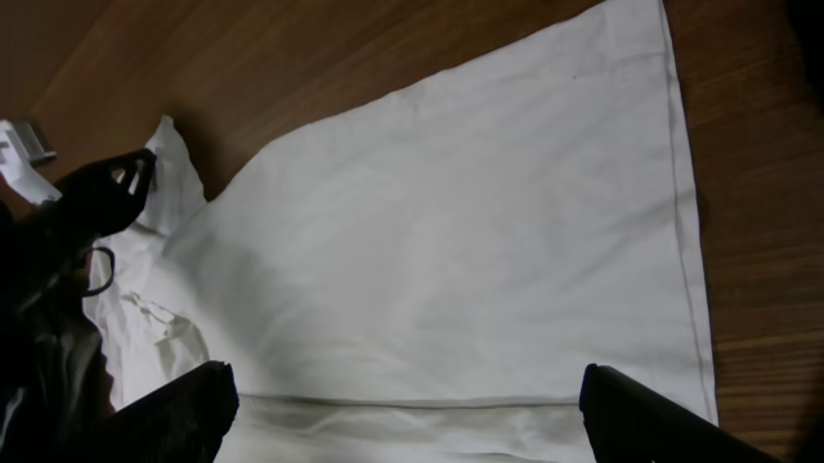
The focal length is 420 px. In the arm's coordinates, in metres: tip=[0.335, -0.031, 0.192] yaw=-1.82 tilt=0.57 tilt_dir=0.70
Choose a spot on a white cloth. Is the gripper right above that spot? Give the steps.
White cloth: pixel (442, 252)
Going straight down, the gripper lands at: (551, 254)
Offset right in the picture ≈ -0.079 m
Offset up in the picture ≈ -0.006 m
Picture right, in the arm's axes = (cos(yaw), sin(yaw)) = (cos(-1.82), sin(-1.82)) = (-0.247, -0.969)
Picture up, in the arm's axes = (-sin(yaw), cos(yaw)) = (0.969, -0.247)
Move = offset right * picture right + offset up * picture up = -0.079 * (-0.247, -0.969) + (-0.006) * (0.969, -0.247) = (0.014, 0.078) m
New position = tip + move = (0.335, -0.031) + (0.014, 0.078) = (0.349, 0.047) m
Distance to move = sqrt(0.014^2 + 0.078^2) = 0.079 m
Lined up (within 0.02 m)? 0.079 >= 0.02, so no
